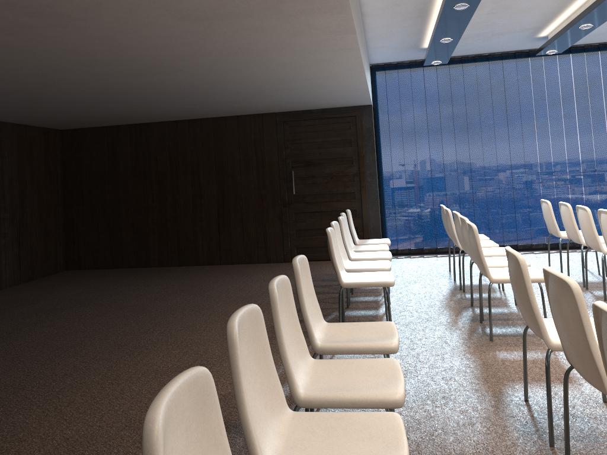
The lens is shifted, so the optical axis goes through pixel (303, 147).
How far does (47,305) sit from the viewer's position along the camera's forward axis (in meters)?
6.27

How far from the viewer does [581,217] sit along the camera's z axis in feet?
17.2

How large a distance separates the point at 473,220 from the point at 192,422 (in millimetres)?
7619

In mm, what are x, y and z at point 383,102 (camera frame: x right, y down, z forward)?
(1320, -742, 8539)

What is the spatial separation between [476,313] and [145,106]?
490cm

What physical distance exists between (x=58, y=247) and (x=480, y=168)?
7.14m

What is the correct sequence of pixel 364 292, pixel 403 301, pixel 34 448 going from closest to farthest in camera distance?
pixel 34 448
pixel 403 301
pixel 364 292

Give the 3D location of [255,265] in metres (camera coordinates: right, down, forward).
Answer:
(-0.77, 1.90, 8.36)

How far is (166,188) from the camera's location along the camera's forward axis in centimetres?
880

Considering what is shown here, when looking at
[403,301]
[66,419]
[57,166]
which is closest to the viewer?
[66,419]

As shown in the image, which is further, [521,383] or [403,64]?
[403,64]

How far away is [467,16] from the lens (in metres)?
5.42

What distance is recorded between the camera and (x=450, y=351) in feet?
12.6

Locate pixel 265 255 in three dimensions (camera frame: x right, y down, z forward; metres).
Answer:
(-0.62, 1.76, 8.46)

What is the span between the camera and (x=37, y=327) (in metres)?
5.26

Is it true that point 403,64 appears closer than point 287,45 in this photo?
No

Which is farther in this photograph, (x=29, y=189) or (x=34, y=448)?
(x=29, y=189)

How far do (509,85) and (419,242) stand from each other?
2865mm

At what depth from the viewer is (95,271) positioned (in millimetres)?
8761

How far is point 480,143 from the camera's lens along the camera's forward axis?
8267 millimetres

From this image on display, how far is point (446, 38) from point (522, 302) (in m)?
4.24

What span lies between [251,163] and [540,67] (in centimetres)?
486

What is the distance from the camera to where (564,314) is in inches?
80.5
